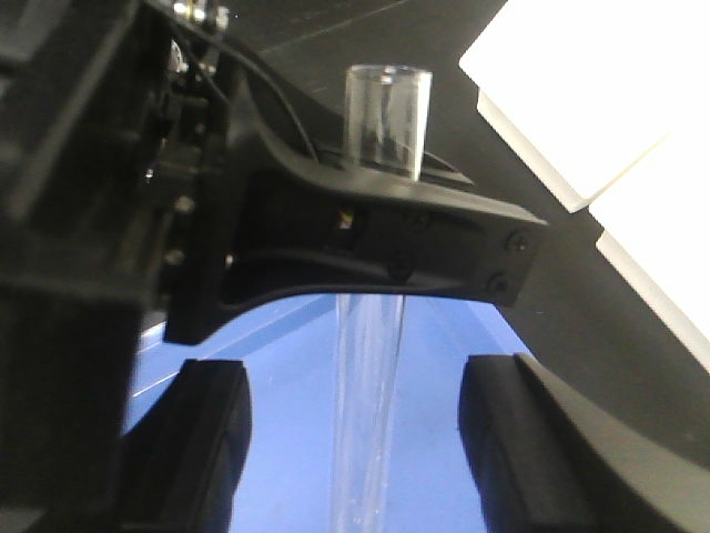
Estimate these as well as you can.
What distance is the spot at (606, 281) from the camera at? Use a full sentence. The spot at (606, 281) is at a depth of 40.5 centimetres.
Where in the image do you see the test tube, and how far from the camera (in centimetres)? (383, 111), 13.1 centimetres
